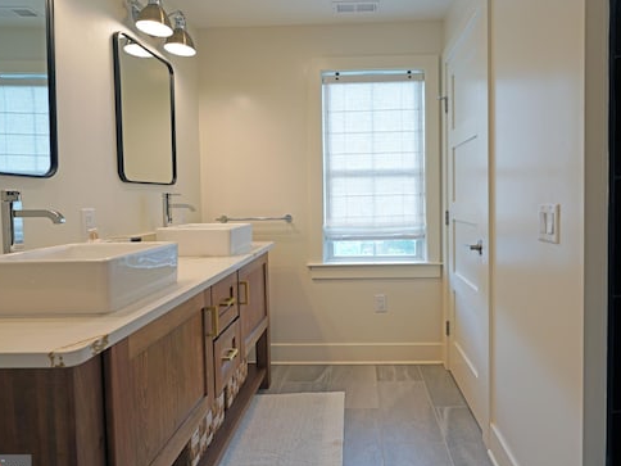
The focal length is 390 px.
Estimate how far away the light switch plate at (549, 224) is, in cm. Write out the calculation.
Opposite edges: (549, 204), (549, 243)
Physical size ≈ 11.8 cm
Size in pixels = 243 - 204 = 39 px
Depth = focal length × physical size / size in pixels = 390 × 11.8 / 39 = 118.0 cm
